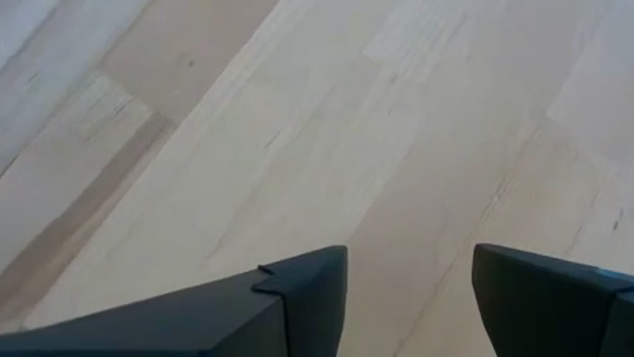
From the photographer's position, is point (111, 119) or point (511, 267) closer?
point (511, 267)

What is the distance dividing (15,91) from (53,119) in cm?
2.1

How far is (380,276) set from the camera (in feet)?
0.66

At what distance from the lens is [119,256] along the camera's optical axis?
0.20 m

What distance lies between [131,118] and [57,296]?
0.275ft

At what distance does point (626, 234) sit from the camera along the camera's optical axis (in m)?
0.20

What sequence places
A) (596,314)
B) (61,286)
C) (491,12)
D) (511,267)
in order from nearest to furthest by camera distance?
(596,314), (511,267), (61,286), (491,12)

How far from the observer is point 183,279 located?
200mm

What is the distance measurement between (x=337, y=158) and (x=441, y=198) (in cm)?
5.4

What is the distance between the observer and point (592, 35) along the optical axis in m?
0.22

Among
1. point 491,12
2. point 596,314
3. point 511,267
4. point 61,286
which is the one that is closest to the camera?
point 596,314

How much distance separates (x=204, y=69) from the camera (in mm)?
216

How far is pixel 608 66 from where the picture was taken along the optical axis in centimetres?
22.1

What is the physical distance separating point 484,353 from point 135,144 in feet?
0.62

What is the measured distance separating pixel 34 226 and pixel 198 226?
69mm

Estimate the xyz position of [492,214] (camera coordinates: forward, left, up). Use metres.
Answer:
(0.206, -0.086, -0.017)

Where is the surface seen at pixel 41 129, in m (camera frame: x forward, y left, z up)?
(0.210, 0.123, 0.022)

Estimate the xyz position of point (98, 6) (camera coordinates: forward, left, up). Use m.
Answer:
(0.221, 0.102, 0.081)

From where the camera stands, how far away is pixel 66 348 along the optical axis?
0.04 m

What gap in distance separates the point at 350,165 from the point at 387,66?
54 mm

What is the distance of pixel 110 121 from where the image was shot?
0.21m

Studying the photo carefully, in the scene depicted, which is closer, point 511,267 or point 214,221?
point 511,267
